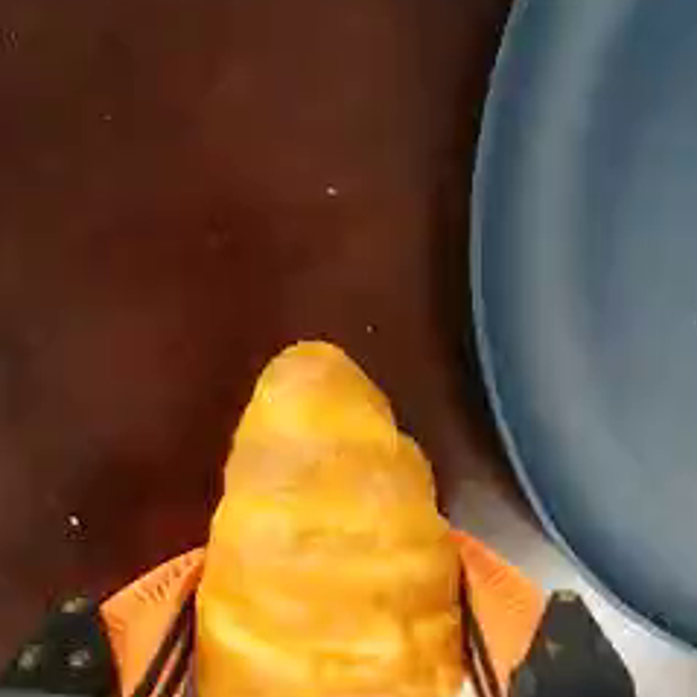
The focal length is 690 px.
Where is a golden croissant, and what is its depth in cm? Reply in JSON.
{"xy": [328, 672], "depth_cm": 14.8}
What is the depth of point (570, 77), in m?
0.156
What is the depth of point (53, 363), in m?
0.169
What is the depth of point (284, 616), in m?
0.149
